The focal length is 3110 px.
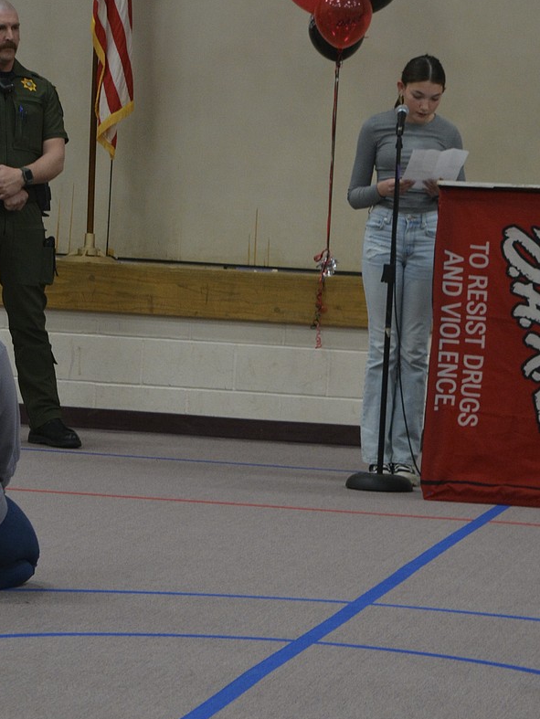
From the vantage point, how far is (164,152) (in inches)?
698

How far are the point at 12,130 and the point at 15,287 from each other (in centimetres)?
68

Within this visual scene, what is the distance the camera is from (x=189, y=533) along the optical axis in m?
9.65

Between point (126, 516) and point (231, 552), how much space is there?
1.20 meters

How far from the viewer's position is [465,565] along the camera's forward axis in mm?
9025

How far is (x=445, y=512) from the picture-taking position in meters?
11.2

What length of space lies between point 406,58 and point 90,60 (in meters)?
1.89

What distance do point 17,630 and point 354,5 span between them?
8810 mm

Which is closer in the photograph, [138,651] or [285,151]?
[138,651]

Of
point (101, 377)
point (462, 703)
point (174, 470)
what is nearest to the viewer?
point (462, 703)

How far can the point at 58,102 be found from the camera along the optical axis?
1355 cm

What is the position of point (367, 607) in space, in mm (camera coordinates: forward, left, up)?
(7703, -242, -612)

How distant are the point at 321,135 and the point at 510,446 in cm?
610

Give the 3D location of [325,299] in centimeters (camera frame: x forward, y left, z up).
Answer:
(1604, -29, 31)

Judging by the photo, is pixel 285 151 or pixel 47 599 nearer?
pixel 47 599

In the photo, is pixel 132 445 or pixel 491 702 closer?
pixel 491 702

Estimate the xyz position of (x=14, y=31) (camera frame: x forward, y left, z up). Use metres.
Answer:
(13.16, 1.09, 1.39)

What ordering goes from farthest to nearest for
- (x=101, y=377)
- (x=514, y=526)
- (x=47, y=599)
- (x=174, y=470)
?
(x=101, y=377), (x=174, y=470), (x=514, y=526), (x=47, y=599)

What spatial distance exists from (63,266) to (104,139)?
84cm

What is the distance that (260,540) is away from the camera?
957cm

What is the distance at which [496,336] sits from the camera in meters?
11.4

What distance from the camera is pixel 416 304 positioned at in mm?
12345

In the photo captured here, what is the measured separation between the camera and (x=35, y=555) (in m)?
7.77
